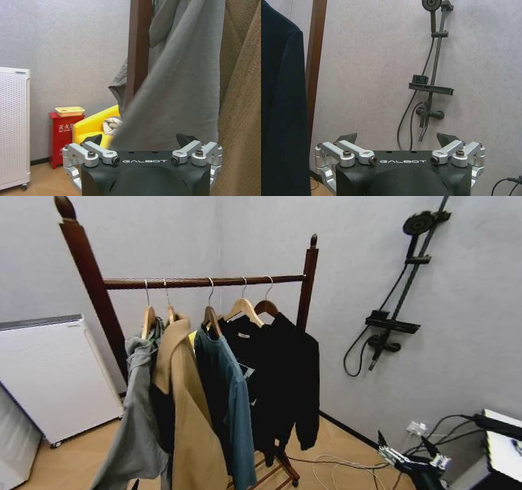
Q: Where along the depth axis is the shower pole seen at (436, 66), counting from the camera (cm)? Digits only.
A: 110.7
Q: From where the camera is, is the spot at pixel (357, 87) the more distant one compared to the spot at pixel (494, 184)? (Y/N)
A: Y
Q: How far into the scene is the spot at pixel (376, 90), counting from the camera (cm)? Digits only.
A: 140.6
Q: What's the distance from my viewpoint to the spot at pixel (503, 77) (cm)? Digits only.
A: 97.3
